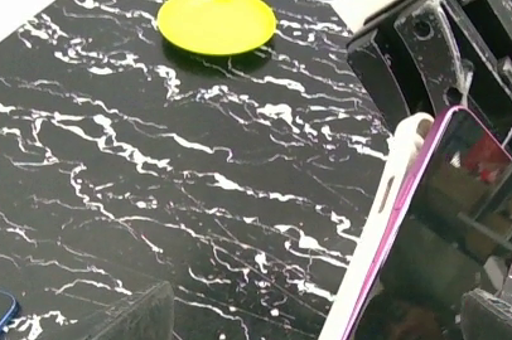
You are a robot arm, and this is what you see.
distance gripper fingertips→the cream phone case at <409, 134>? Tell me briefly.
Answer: I estimate 4.0 in.
